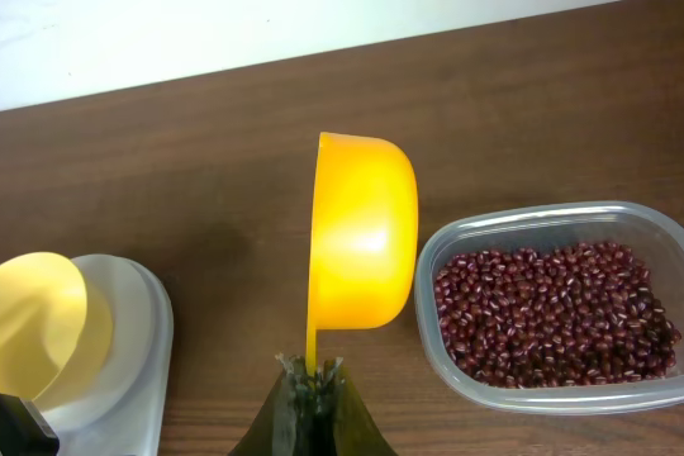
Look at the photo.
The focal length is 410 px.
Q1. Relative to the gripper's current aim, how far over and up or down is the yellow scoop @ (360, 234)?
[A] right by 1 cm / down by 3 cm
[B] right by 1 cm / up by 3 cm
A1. B

